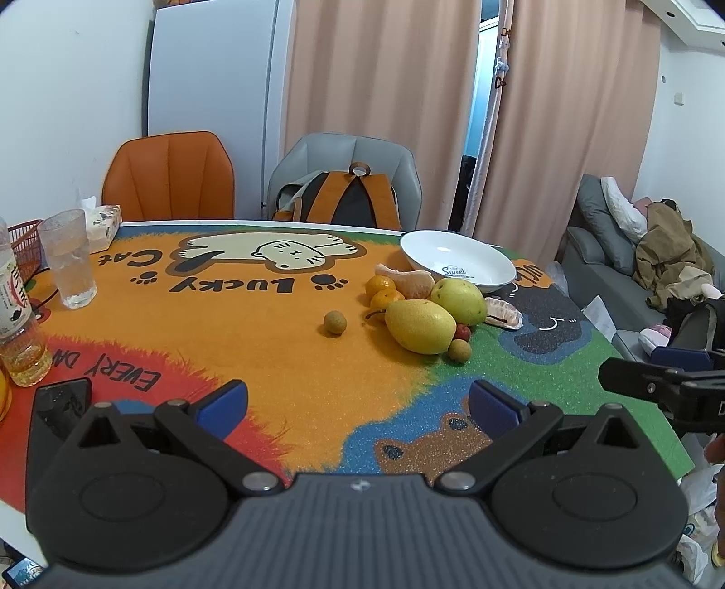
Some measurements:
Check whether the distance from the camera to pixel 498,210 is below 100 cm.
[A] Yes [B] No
[B] No

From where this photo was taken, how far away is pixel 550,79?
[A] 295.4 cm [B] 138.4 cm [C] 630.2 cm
[B] 138.4 cm

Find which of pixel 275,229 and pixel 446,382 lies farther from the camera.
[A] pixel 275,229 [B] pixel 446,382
[A] pixel 275,229

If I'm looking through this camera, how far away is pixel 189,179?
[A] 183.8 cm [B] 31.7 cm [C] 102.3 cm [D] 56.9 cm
[C] 102.3 cm

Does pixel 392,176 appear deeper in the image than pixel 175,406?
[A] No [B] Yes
[B] Yes

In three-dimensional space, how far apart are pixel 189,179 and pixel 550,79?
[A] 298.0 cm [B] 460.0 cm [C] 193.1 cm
[C] 193.1 cm

